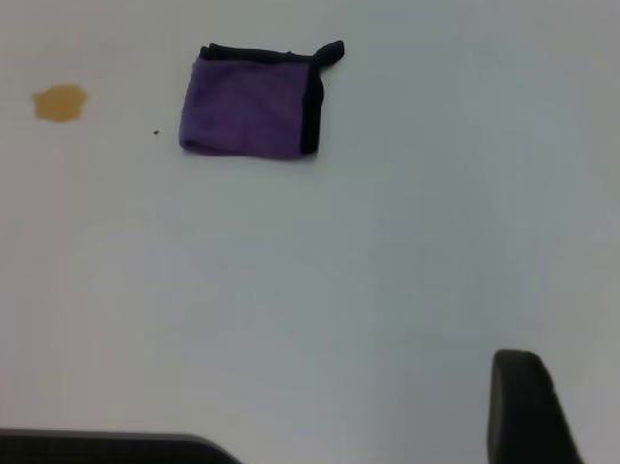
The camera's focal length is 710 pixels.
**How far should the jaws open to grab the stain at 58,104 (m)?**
0.041 meters

